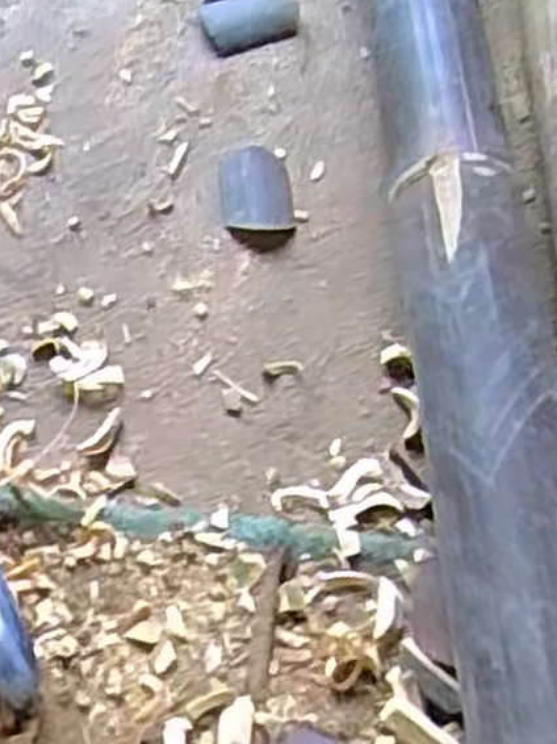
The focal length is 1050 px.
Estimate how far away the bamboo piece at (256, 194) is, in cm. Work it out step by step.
Endpoints: (256, 145), (256, 233)
Actual size: about 5.3 cm
Size in the image = 233 - 145 = 88 px
Distance = focal length * actual size / size in the image = 1050 * 5.3 / 88 = 63.2 cm
